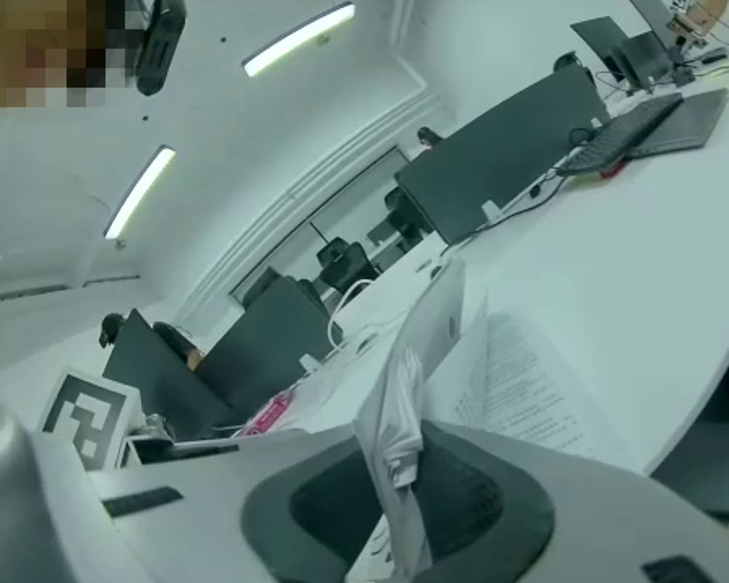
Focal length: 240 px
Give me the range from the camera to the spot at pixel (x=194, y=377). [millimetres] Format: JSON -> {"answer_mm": 569}
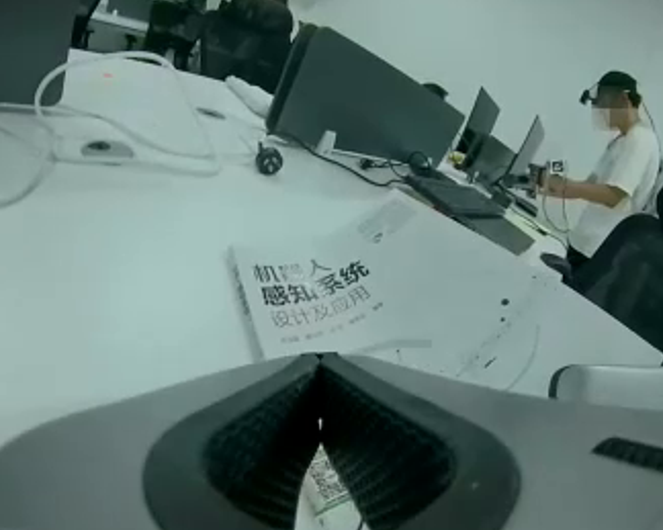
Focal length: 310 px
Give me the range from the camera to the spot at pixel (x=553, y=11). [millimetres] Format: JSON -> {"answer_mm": 1564}
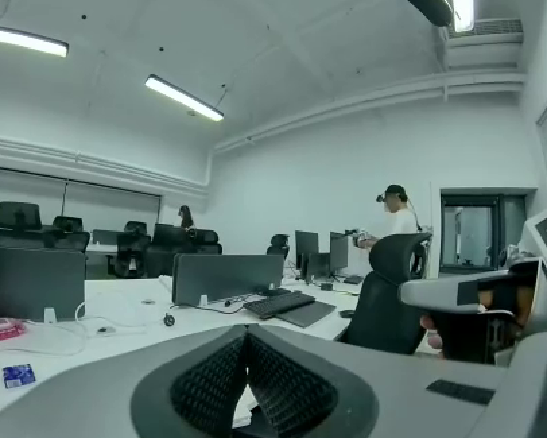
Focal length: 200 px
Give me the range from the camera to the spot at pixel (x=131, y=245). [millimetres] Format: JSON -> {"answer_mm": 2531}
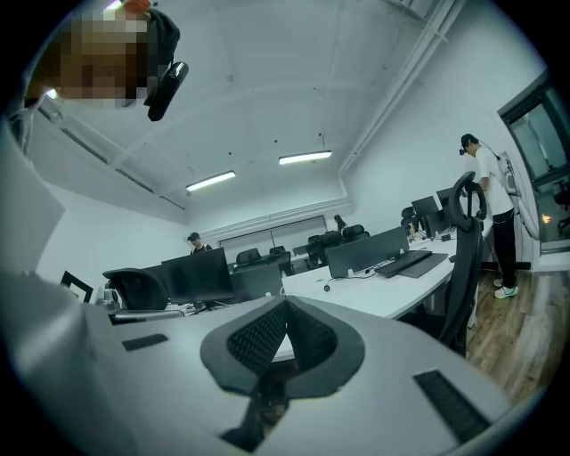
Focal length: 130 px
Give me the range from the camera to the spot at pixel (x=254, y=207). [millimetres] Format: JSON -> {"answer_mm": 3737}
